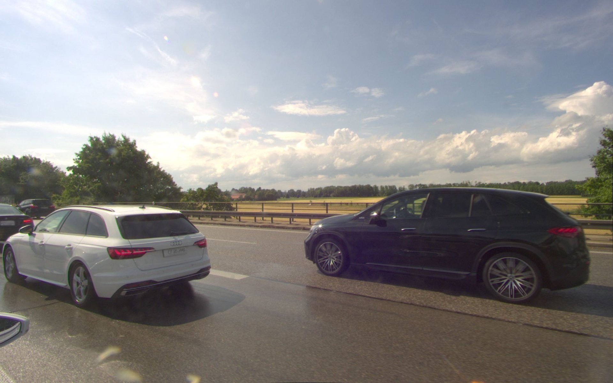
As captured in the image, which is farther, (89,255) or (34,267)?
(34,267)

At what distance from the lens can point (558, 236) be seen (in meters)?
4.25

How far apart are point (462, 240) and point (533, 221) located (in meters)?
0.95

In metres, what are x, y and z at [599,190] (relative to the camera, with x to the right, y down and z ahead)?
(16.49, -0.38, 17.68)

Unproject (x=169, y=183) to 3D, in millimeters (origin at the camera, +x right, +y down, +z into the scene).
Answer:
(-17726, -1700, 40428)

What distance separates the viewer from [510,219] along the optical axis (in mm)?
4595

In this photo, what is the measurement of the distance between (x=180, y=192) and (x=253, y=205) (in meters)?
24.9

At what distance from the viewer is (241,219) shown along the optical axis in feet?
69.2

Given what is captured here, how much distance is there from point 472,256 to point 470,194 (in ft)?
3.14

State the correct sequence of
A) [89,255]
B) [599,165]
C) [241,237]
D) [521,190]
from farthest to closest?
[599,165] > [241,237] > [521,190] > [89,255]

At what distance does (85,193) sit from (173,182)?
38.6ft

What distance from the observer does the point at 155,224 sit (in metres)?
5.22

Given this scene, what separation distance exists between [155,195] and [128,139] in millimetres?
7086

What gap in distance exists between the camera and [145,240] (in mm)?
4306

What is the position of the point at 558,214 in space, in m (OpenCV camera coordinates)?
(3.44, 0.23, 4.29)

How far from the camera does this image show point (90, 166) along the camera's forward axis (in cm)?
3422

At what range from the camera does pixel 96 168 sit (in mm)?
35019

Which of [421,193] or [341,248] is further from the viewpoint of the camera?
[341,248]

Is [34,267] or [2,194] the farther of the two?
[2,194]

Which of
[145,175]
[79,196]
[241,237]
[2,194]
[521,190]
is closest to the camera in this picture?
[521,190]

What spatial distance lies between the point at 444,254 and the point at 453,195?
950 millimetres

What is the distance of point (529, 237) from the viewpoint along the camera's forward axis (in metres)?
4.40

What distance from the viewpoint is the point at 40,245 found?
5.15 meters
